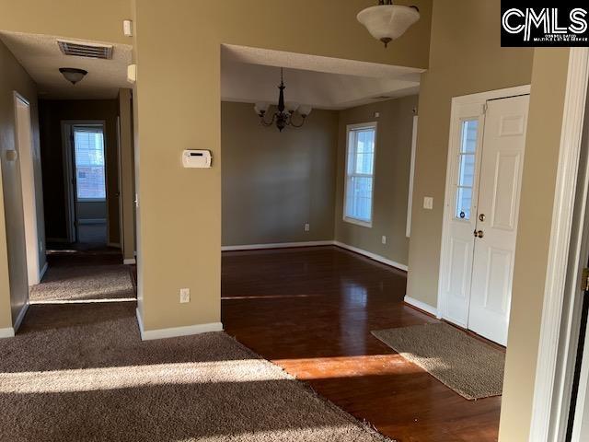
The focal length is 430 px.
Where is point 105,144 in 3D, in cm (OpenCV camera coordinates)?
(-312, -127, 710)

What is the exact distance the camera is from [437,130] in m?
4.20

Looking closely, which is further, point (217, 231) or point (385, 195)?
point (385, 195)

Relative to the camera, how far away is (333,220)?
7.97 m

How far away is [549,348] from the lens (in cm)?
166

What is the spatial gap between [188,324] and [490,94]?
3.20 metres

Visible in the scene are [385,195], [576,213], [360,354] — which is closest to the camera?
[576,213]

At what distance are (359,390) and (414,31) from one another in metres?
3.29

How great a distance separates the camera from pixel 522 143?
132 inches

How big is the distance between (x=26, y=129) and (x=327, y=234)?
497 centimetres

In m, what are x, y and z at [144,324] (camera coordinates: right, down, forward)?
(-1.21, 0.84, 3.48)

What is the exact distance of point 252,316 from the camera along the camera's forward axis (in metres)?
4.15

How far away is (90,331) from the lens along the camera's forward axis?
3.66 m

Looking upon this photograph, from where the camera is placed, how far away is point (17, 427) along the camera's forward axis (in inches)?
91.4

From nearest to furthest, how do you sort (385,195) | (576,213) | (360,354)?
(576,213) → (360,354) → (385,195)

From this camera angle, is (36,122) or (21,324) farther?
(36,122)

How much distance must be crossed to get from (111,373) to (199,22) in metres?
2.67

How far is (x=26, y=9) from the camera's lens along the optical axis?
3189 millimetres

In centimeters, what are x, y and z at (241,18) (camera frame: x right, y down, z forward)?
(-43, -164, 349)

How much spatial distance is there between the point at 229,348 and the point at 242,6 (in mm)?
2732

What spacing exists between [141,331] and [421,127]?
3.29 metres

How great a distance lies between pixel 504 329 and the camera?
354 cm

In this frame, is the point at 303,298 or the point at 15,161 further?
the point at 303,298
